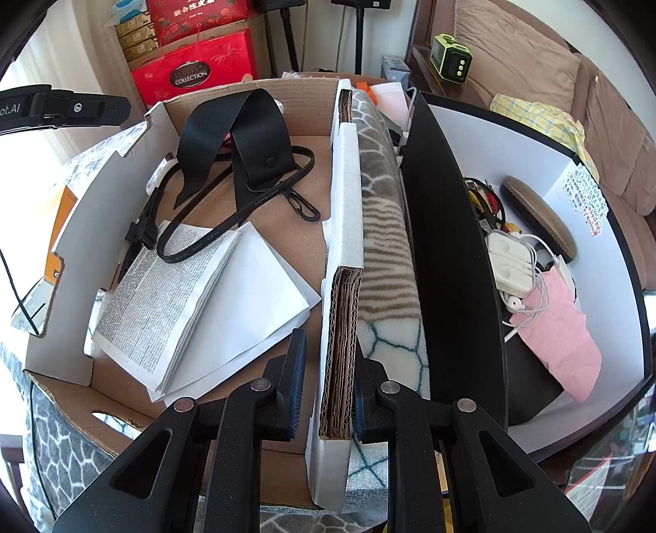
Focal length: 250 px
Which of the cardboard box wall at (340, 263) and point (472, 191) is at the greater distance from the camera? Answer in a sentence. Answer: Of the cardboard box wall at (340, 263) and point (472, 191), the more distant from the viewpoint is point (472, 191).
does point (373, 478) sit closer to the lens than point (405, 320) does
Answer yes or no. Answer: yes
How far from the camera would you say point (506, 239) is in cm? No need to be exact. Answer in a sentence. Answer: As far as I can tell, point (506, 239) is 21 cm from the camera.
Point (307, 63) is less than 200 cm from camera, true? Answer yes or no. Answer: yes
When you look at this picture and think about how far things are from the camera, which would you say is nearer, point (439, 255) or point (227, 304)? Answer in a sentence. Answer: Looking at point (439, 255) and point (227, 304), what sits nearer the lens is point (227, 304).
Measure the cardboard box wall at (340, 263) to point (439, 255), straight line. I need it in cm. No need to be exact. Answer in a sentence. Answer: The distance separating the cardboard box wall at (340, 263) and point (439, 255) is roughly 13 cm.
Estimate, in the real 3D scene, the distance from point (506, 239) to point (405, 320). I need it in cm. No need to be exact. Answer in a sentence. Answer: A string stretched from point (506, 239) to point (405, 320) would measure 17 cm.
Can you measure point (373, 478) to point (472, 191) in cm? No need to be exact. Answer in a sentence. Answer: In the real scene, point (373, 478) and point (472, 191) are separated by 30 cm, point to point.
